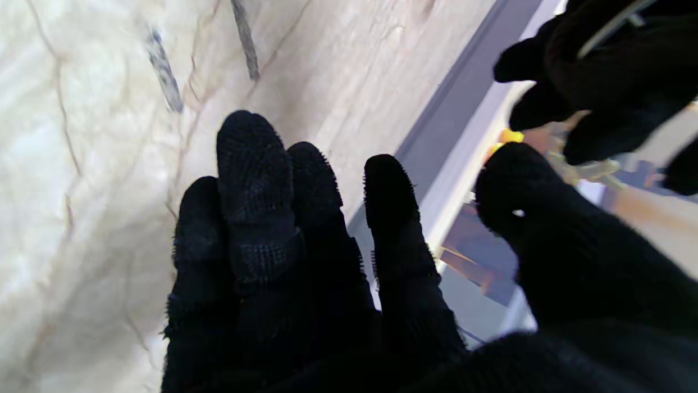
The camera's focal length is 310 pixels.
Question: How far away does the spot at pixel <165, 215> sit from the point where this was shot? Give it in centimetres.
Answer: 18.6cm

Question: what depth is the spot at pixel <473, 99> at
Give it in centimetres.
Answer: 53.9cm

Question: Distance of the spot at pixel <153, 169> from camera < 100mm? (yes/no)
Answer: no

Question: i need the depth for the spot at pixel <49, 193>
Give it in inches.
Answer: 5.1in

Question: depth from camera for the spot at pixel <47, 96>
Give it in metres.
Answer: 0.116m

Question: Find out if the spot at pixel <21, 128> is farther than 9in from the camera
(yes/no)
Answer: no

